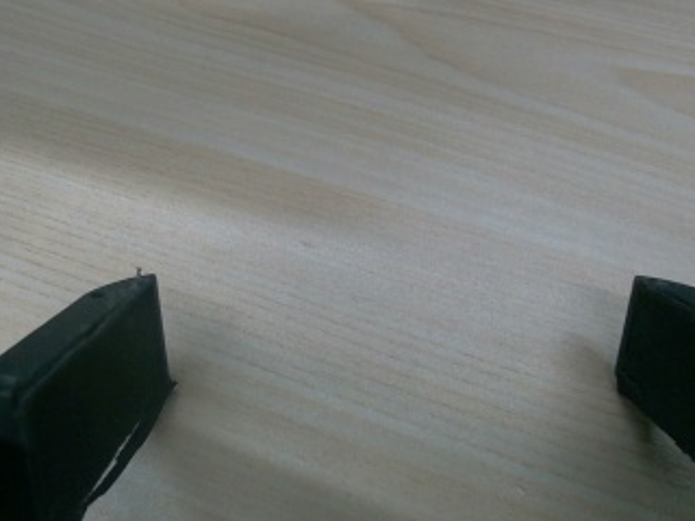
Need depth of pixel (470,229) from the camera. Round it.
0.11 meters.
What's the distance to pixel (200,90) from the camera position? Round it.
0.13 meters.
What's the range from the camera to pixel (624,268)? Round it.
0.11 meters.
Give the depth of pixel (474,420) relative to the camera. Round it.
0.09 meters.
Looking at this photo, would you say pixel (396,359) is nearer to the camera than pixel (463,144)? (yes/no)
Yes.
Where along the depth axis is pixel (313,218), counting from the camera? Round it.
0.11 meters.
